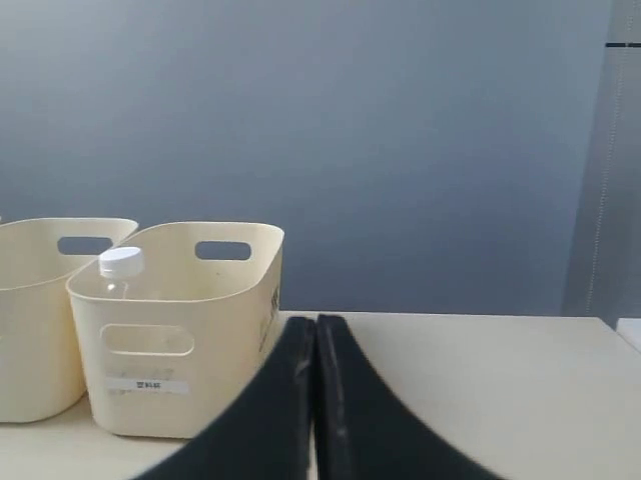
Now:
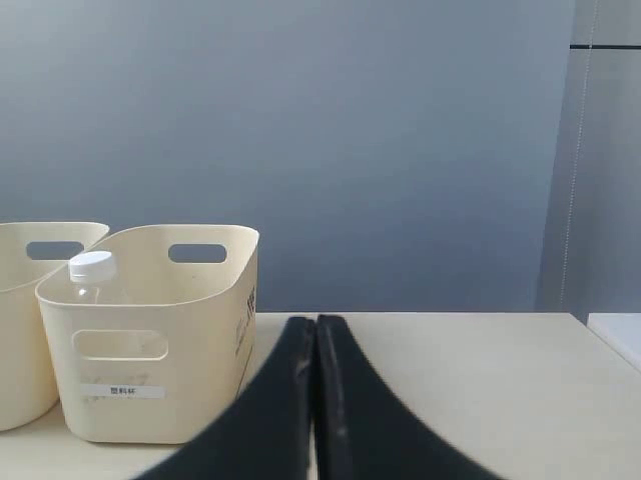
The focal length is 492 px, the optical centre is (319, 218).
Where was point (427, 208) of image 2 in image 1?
[452, 208]
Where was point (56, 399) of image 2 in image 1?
[83, 392]
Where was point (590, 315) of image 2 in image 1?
[620, 320]
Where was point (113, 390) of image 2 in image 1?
[139, 384]
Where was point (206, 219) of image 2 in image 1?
[231, 217]
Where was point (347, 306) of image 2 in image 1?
[368, 305]
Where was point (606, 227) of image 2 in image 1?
[639, 230]
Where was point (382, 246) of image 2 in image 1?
[406, 246]
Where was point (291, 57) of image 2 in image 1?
[318, 56]
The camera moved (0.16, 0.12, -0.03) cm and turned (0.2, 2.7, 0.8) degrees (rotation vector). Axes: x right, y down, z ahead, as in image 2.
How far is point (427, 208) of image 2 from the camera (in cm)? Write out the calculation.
In image 1: (452, 208)
Lens distortion: small
With the camera's turn undone = (452, 208) rotated by (-0.2, -2.7, -0.8) degrees = (427, 208)
Parallax in x = 427 − 427 = 0 px, too small to triangulate
Depth by eye ≈ 93.9 cm
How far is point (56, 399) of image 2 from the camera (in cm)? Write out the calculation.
In image 1: (83, 392)
Lens distortion: small
With the camera's turn undone = (83, 392) rotated by (-0.2, -2.7, -0.8) degrees = (56, 402)
Parallax in y = 402 − 399 = 3 px, too small to triangulate
Depth by eye ≈ 49.7 cm
